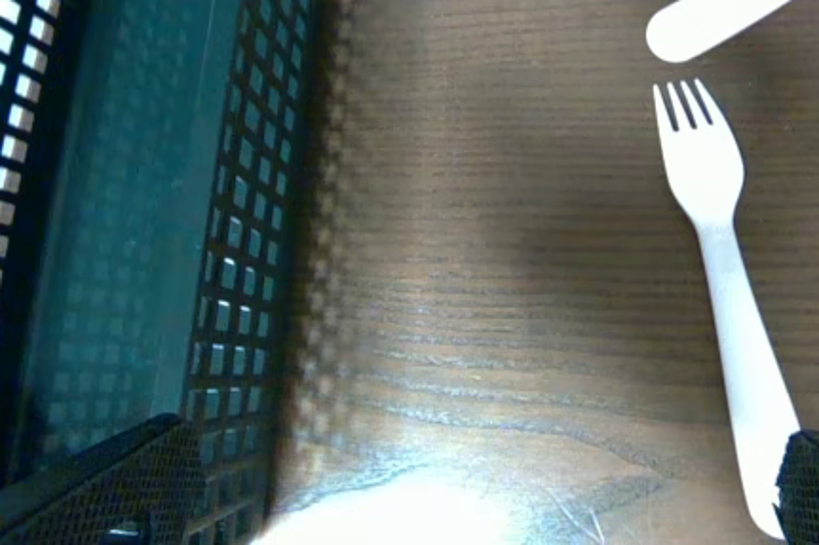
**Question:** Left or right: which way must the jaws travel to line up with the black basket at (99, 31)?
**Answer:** Left.

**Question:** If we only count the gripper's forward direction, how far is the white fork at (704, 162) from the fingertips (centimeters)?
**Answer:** Around 13.5 cm.

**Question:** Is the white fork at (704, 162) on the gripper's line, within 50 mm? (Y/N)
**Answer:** N.

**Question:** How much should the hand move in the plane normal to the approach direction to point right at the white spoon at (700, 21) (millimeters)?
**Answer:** Right by 80 mm; up by 52 mm.

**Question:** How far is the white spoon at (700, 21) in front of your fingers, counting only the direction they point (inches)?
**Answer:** Around 6.9 in.

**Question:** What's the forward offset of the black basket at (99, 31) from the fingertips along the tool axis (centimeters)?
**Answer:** Around 19.8 cm.

